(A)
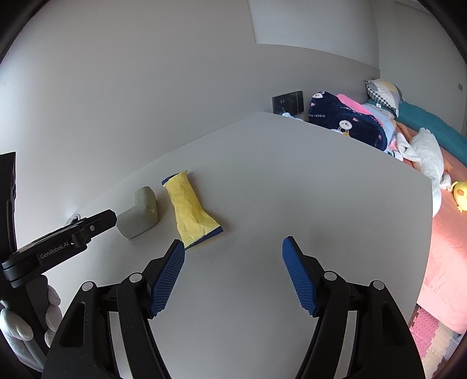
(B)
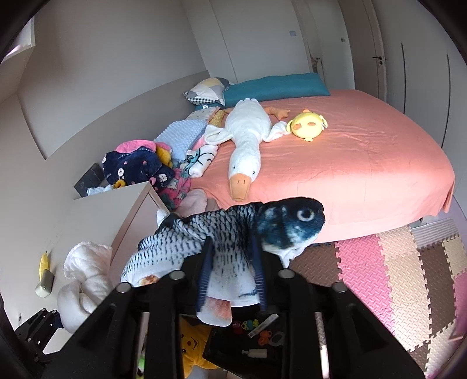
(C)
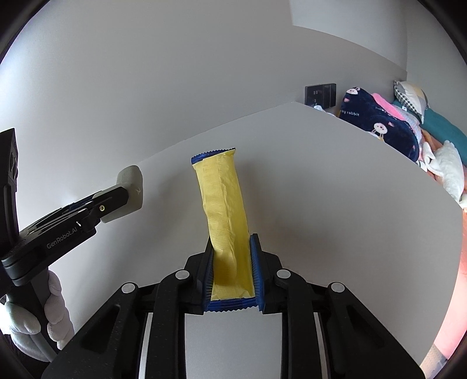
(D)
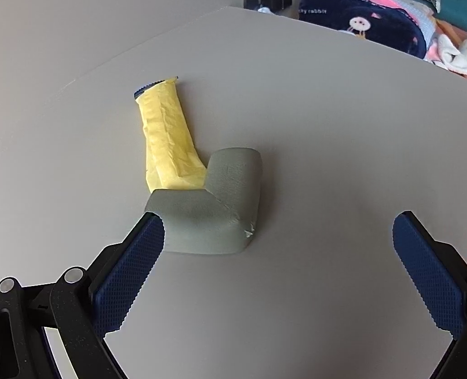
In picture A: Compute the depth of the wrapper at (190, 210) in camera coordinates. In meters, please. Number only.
0.208

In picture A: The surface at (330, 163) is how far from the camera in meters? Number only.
0.265

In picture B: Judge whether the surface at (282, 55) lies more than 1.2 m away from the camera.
Yes.

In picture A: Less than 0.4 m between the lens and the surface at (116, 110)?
Yes.

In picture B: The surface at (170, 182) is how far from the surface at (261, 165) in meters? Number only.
0.395

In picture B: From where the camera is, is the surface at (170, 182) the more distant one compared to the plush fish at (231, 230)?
Yes.

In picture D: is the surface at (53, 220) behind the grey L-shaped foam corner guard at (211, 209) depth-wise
Yes.

